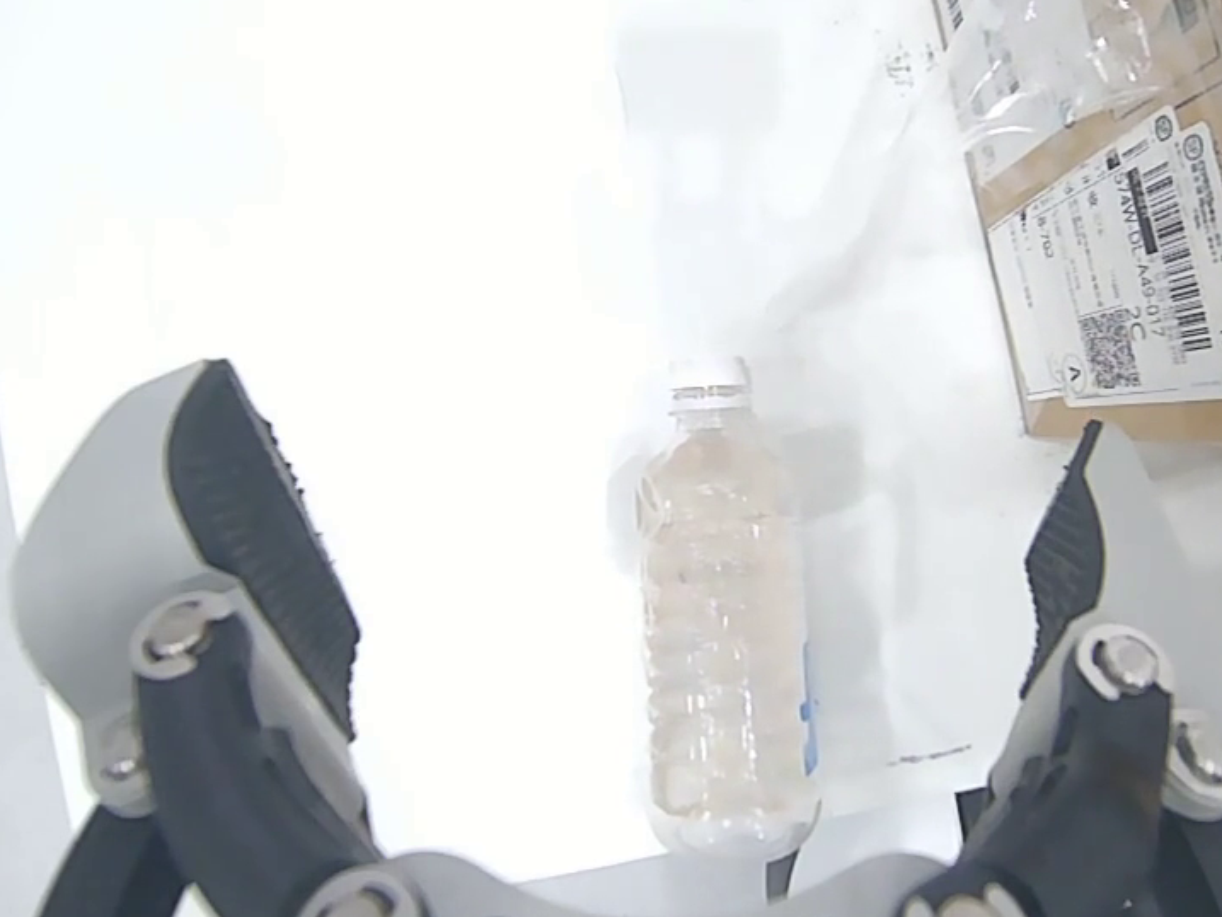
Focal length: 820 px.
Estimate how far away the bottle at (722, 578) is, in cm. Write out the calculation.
True size ≈ 17.5 cm
Endpoints: (713, 368), (736, 856)
Size in the image = √((736 − 713)² + (856 − 368)²) = 489 px
Depth = focal length × true size ÷ size in the image = 820 × 17.5 ÷ 489 = 29.3 cm
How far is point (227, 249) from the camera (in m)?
0.34
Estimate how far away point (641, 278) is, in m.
0.35
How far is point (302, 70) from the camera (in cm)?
34.1
